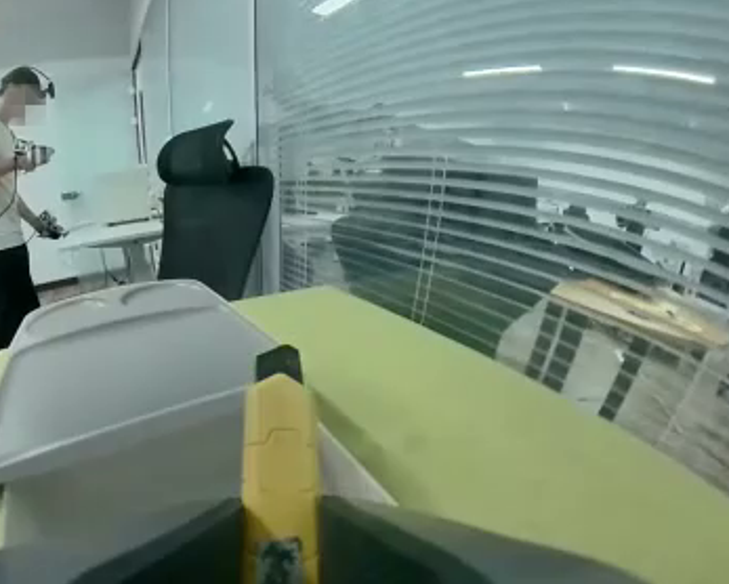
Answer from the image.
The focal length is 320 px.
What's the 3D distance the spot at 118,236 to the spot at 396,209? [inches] Just about 39.2 inches.
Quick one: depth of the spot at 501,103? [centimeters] I'd say 37.8 centimeters.
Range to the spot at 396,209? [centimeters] Maybe 54.0 centimeters.
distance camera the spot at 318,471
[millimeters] Depth: 102 millimeters.
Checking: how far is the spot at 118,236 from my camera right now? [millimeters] Looks like 927 millimeters.
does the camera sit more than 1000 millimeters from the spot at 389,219 No.
